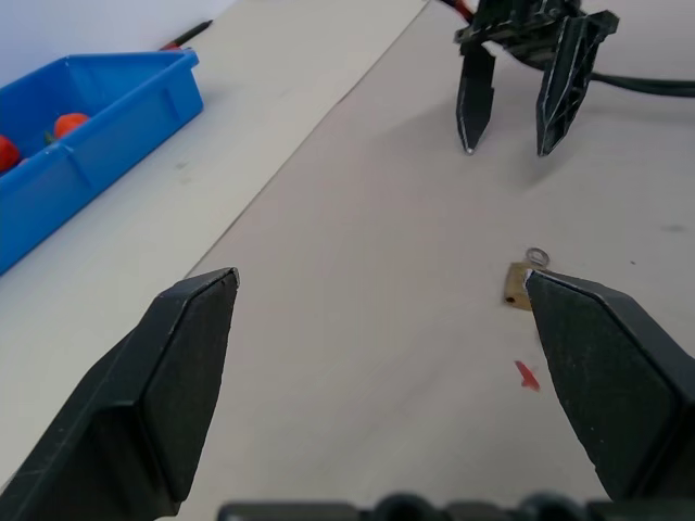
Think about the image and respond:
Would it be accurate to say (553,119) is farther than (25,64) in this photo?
No

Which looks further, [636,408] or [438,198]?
[438,198]

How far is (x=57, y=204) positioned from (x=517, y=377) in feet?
1.30

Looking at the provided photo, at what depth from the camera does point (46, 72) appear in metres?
0.56

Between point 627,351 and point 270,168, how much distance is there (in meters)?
0.34

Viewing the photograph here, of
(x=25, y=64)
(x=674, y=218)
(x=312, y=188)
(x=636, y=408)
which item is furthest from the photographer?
(x=25, y=64)

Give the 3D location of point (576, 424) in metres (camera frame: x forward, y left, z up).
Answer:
(0.081, -0.044, -0.031)

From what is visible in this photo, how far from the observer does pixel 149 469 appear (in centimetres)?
6.3

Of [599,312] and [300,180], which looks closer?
[599,312]

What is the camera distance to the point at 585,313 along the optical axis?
80 mm

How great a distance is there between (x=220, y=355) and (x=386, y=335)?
0.14 m

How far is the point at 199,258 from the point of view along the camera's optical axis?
1.000 ft

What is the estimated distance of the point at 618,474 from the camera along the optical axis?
0.228 feet

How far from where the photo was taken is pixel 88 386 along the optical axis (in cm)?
6.1

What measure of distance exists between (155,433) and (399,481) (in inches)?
5.09

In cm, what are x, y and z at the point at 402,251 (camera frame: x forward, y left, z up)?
(26.2, -3.3, 0.7)

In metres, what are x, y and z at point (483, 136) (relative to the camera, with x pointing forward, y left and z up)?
(0.325, -0.103, 0.097)

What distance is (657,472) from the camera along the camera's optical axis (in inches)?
2.50

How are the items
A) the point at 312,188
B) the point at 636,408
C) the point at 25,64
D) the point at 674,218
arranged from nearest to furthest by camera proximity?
the point at 636,408, the point at 674,218, the point at 312,188, the point at 25,64

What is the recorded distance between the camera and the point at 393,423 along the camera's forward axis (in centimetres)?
18.4

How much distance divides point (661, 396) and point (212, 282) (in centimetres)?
8.0

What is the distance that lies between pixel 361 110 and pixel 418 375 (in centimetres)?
29.0

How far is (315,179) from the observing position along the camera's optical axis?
1.124 feet
